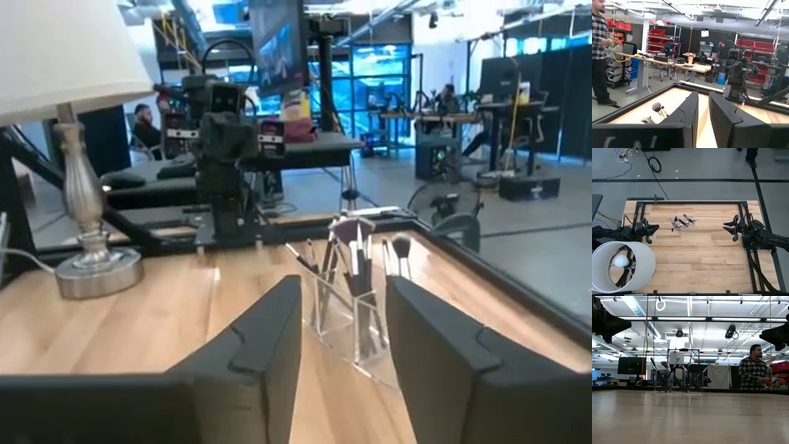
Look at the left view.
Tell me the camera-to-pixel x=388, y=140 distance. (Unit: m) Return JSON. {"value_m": 5.58}
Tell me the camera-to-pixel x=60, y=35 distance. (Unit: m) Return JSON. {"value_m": 0.48}
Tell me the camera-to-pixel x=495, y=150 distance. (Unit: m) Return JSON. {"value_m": 4.42}
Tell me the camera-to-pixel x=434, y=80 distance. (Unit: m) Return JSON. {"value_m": 5.22}
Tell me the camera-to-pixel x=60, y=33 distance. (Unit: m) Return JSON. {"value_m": 0.48}
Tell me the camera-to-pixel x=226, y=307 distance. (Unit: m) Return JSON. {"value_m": 0.54}
